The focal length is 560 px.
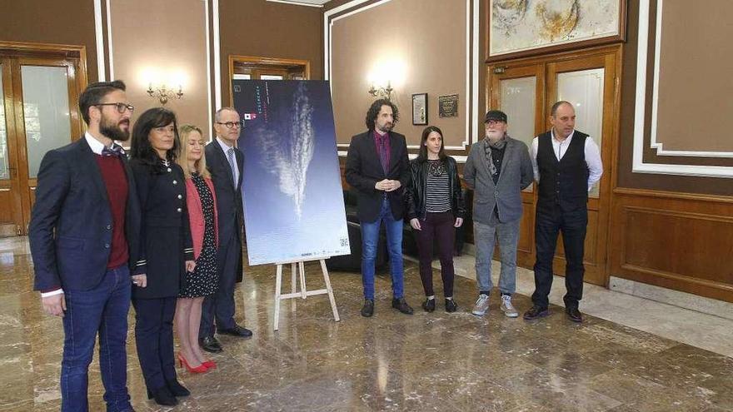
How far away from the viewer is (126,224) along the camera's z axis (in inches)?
94.0

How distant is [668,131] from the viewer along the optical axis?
4301 mm

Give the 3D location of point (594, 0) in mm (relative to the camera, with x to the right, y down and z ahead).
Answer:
(1903, -1718, 4703)

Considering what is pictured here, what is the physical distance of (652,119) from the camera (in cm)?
439

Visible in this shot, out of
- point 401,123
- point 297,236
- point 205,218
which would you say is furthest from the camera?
point 401,123

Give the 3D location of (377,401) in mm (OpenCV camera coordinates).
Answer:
(56, 975, 2805)

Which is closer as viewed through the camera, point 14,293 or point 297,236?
point 297,236

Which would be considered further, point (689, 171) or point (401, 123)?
point (401, 123)

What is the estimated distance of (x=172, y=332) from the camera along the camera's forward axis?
108 inches

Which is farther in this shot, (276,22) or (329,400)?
(276,22)

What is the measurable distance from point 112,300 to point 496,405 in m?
1.84

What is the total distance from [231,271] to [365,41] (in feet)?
16.4

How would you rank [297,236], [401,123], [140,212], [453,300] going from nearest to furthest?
[140,212], [297,236], [453,300], [401,123]

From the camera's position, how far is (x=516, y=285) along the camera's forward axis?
4.97 m

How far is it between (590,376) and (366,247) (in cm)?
171

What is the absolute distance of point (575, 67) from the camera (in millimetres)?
4953

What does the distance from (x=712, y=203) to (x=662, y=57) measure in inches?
45.8

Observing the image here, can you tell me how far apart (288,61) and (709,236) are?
20.2ft

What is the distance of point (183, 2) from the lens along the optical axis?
763 cm

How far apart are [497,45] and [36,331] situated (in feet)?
15.5

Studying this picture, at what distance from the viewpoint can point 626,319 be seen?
4020mm

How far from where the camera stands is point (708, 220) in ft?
13.4

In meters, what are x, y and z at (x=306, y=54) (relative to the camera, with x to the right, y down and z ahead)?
(-0.92, -2.30, 8.56)
